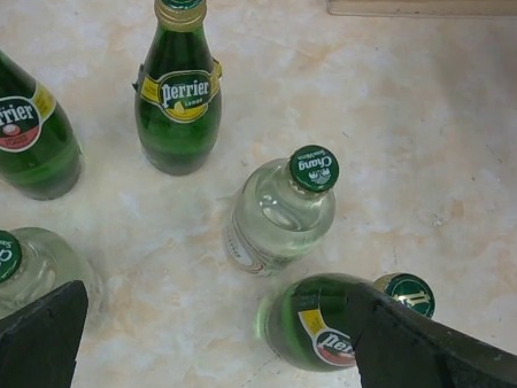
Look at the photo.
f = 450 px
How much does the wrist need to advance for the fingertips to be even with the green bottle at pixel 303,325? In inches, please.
2.2 inches
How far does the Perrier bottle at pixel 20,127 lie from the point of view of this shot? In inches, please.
11.1 inches
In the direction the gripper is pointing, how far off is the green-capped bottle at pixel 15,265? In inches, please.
1.7 inches
